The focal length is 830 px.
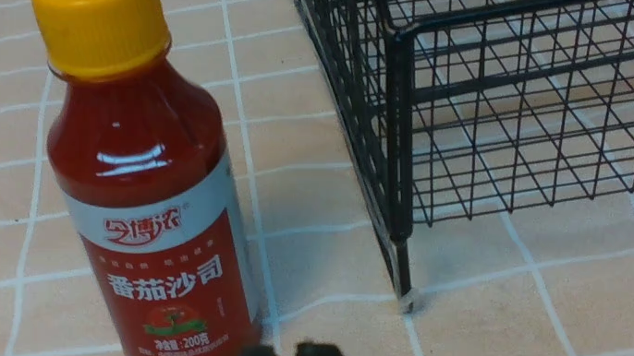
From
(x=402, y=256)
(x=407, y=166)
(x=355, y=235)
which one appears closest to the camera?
(x=407, y=166)

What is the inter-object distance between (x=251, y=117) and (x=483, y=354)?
165mm

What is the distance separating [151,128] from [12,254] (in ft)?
0.506

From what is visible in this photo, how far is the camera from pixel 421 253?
12.55 inches

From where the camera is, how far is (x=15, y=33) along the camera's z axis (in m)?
0.468

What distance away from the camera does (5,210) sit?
357mm

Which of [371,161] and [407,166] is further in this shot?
[371,161]

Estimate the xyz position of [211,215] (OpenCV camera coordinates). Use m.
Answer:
(-0.030, 0.011, 0.236)

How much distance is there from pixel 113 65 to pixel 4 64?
0.279 meters

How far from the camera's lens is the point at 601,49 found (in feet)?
1.325

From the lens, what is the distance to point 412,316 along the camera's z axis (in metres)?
0.296

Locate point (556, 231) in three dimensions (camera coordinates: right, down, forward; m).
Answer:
(0.090, 0.020, 0.321)

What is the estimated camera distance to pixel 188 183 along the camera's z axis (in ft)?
0.730

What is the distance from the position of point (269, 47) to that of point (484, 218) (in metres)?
0.162

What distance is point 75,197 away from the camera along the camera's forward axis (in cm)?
22.3

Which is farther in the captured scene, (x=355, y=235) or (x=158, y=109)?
(x=355, y=235)

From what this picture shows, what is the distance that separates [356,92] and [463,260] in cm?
7.4

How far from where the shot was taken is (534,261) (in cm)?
31.1

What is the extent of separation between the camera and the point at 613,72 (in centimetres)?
39.2

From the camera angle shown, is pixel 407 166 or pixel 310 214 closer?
pixel 407 166

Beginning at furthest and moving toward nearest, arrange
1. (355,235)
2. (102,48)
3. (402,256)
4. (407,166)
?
(355,235) → (402,256) → (407,166) → (102,48)

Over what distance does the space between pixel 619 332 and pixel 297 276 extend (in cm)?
11.3

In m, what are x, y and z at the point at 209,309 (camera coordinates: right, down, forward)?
(-0.033, 0.041, 0.256)
